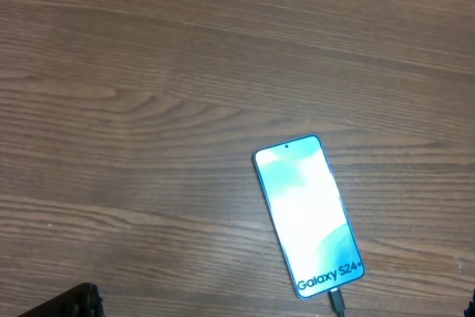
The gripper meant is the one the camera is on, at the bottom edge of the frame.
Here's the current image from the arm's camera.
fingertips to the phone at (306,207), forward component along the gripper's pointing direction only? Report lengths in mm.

around 250 millimeters

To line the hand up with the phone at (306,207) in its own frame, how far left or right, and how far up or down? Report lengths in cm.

3 centimeters to the right, 12 centimeters down

